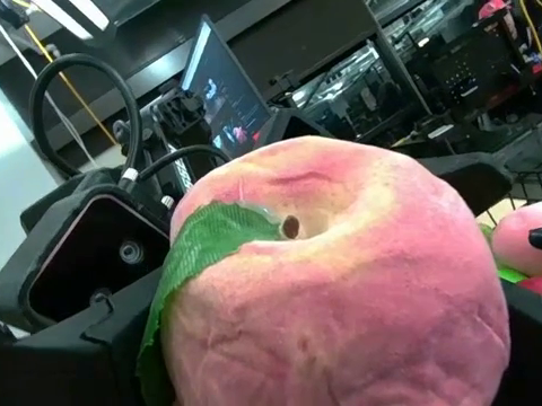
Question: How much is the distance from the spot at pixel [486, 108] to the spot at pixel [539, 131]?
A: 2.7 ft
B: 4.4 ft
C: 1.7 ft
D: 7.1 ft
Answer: B

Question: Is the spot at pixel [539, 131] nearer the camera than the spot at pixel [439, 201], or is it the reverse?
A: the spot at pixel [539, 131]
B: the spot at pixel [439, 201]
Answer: B

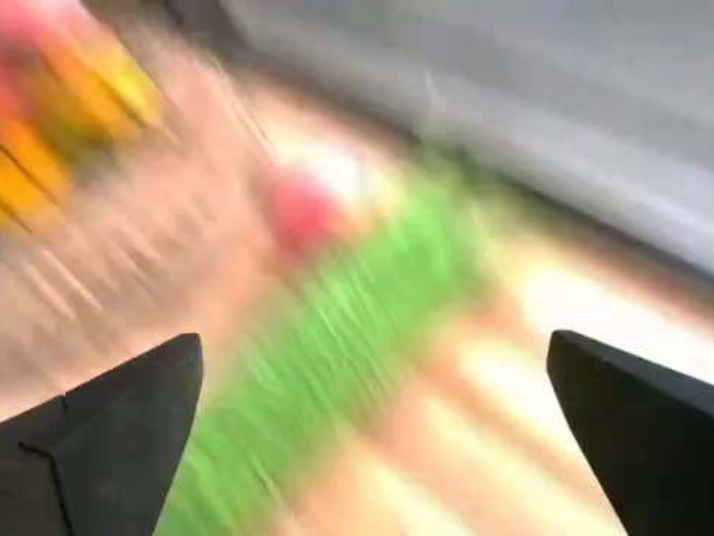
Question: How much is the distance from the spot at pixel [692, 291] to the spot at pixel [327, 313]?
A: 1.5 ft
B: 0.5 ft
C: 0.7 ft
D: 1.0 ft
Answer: C

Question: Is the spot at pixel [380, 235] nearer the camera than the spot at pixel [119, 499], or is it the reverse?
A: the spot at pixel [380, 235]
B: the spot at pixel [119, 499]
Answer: B

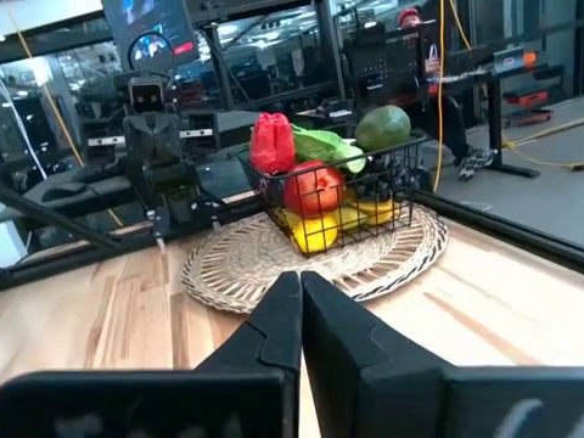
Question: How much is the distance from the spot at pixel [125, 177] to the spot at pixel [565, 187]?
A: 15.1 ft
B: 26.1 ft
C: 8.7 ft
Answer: C

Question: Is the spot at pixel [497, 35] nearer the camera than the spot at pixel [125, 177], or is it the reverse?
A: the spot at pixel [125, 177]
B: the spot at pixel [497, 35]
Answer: A

